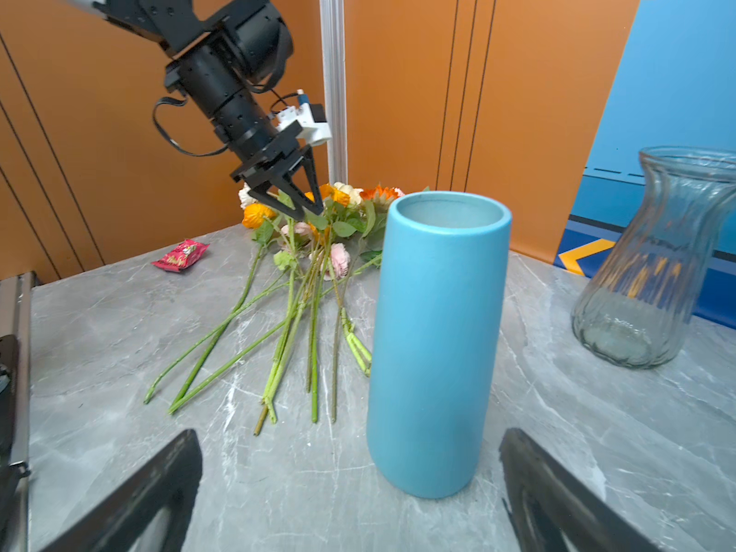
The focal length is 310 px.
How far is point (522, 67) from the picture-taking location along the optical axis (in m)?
0.537

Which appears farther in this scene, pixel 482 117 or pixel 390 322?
pixel 482 117

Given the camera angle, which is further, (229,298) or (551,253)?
(551,253)

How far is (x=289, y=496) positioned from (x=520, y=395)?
0.823ft

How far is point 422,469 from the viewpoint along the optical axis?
23.9 cm

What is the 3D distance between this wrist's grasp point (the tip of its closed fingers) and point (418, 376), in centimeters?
11.3

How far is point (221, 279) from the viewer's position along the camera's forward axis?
1.711 feet

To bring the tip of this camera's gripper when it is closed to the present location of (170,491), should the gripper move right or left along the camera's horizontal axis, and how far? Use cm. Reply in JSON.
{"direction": "left", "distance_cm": 4.4}

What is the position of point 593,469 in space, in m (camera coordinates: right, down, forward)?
(0.195, 0.158, 0.287)

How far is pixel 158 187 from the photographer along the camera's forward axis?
0.635m

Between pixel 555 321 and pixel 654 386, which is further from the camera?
pixel 555 321

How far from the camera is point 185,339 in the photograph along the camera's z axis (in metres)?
0.405

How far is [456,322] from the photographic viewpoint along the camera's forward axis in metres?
0.181

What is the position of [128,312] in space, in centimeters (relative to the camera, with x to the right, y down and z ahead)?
(-36.3, 5.1, 44.7)

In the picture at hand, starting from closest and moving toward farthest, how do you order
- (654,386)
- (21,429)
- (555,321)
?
(21,429) < (654,386) < (555,321)

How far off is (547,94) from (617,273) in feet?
1.065

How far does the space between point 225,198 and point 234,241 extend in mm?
161

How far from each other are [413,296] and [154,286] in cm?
50.6

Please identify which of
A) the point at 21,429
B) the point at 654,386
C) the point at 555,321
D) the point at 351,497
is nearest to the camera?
the point at 351,497

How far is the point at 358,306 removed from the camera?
1.548 ft

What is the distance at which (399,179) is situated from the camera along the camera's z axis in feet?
2.659

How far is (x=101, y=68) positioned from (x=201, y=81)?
1.286 feet

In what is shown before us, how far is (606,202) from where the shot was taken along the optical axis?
52.6cm

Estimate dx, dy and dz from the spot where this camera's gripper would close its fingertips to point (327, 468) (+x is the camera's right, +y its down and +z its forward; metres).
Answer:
(-0.030, 0.113, 0.183)

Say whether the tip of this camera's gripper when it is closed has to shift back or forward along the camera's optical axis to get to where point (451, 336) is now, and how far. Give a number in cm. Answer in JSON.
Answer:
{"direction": "forward", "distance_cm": 8.9}

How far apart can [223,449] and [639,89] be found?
67.4cm

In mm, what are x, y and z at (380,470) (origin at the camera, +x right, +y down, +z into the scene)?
(10, 155, 269)
